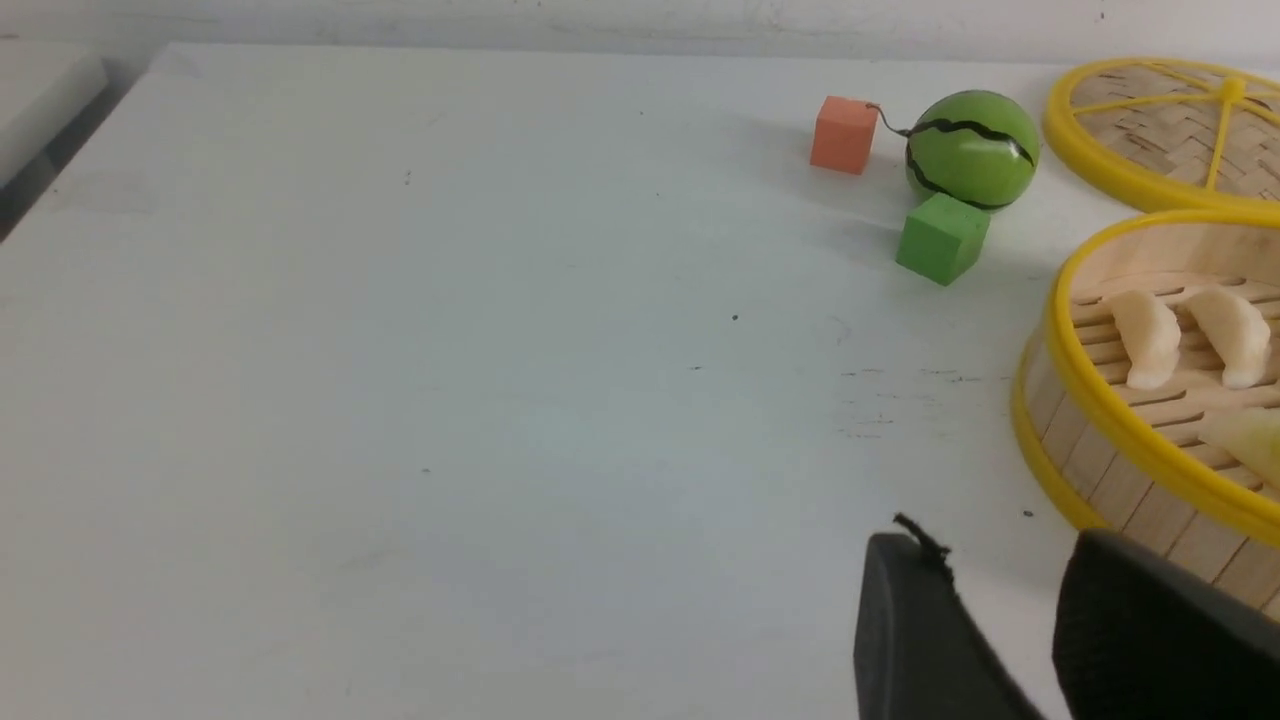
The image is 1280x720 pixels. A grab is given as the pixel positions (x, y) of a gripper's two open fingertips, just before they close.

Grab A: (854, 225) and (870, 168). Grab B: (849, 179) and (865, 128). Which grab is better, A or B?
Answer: B

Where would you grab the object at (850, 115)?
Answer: [[800, 141], [884, 158]]

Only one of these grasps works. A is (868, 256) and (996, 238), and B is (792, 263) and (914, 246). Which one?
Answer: A

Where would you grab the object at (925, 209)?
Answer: [[897, 233], [985, 273]]

